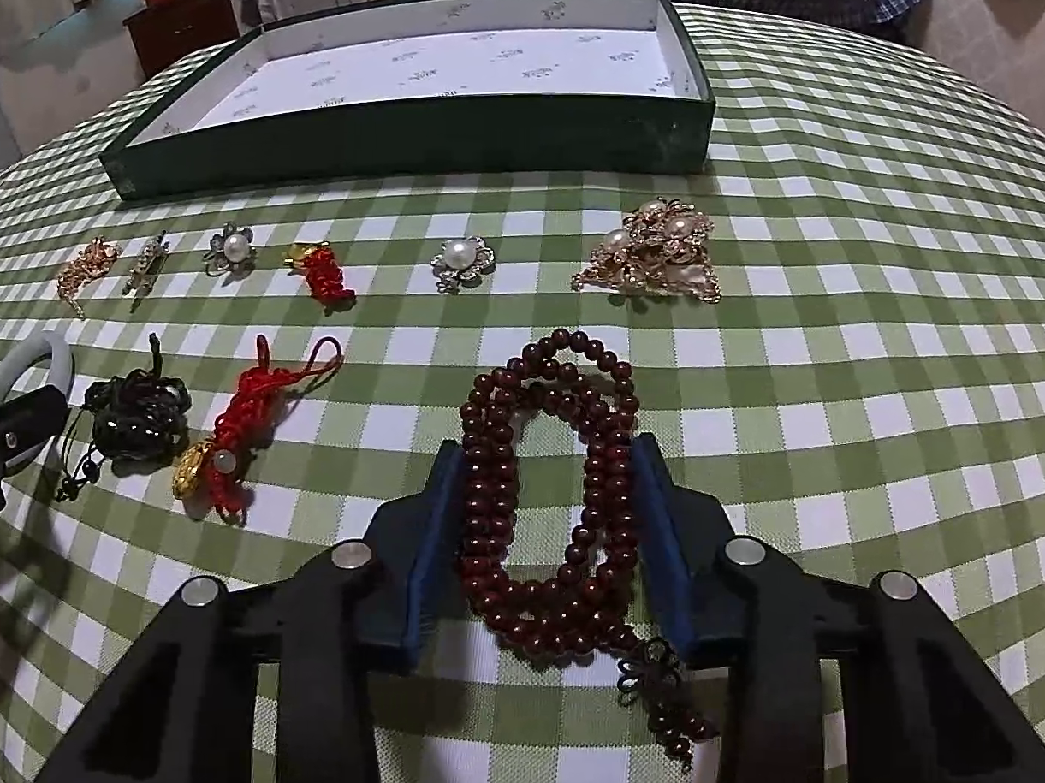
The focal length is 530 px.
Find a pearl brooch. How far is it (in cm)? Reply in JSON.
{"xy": [463, 258], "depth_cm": 17.4}
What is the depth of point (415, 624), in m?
0.066
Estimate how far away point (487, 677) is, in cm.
9.5
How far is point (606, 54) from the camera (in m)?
0.306
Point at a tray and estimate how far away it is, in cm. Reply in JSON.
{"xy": [520, 77], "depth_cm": 28.4}
